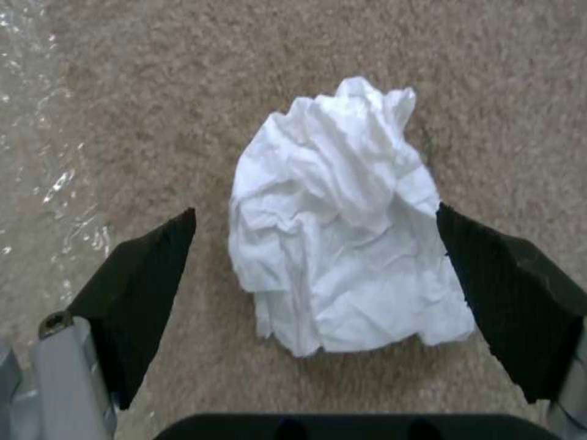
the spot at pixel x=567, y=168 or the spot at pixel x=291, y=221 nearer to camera The spot at pixel x=291, y=221, by the look of it.
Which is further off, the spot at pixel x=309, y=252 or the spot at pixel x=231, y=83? The spot at pixel x=231, y=83 is deeper.
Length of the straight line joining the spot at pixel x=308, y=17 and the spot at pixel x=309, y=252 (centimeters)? About 8.9 centimetres.
